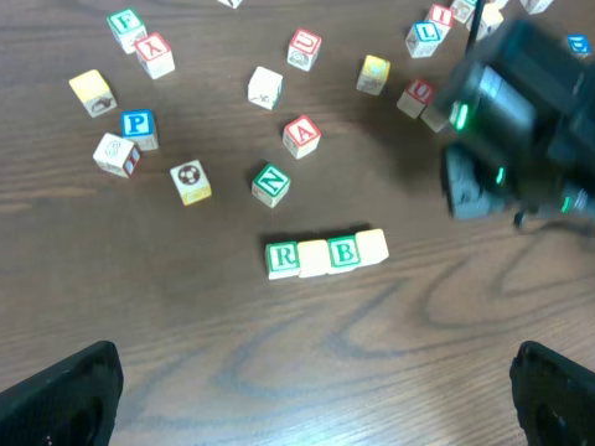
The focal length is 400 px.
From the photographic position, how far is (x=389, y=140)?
484 mm

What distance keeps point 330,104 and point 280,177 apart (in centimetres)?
13.3

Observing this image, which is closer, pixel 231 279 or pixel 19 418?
pixel 19 418

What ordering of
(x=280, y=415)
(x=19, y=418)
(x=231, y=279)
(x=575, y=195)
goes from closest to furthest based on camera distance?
(x=19, y=418) → (x=575, y=195) → (x=280, y=415) → (x=231, y=279)

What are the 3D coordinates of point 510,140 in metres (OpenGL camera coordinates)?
(0.121, 0.047, -0.222)

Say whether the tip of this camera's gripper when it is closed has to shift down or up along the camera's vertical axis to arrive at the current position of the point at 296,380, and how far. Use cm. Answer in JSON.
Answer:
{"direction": "down", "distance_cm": 11.9}

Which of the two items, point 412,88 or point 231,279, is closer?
point 231,279

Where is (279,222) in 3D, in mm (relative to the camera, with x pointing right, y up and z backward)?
(-19, 1, -435)

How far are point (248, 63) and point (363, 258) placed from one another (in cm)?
27.6

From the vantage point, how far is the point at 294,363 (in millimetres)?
393

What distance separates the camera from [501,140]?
0.741 ft

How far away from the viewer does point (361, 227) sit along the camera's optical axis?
0.445 meters

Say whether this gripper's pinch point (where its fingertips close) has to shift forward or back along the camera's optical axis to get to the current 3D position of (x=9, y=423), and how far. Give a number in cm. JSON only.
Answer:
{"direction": "back", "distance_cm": 2.8}

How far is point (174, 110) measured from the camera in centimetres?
45.9

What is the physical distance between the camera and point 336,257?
15.46 inches

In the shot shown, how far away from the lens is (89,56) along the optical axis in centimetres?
46.7

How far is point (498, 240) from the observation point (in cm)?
46.1

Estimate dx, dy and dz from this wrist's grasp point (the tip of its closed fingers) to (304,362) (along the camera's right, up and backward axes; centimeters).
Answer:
(0.4, -10.3, -29.9)

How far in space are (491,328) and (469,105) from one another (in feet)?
0.984

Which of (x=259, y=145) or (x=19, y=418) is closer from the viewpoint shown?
(x=19, y=418)

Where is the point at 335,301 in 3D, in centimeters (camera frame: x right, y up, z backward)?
(4.0, -8.1, -41.6)

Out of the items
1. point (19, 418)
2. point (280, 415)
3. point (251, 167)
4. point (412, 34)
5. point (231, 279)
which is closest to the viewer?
point (19, 418)

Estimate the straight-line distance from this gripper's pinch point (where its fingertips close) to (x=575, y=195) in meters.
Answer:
0.209

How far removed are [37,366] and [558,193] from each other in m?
0.434

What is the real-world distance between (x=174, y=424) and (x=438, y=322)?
0.910 ft

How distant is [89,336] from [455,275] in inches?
14.81

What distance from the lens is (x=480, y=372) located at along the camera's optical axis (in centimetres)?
41.2
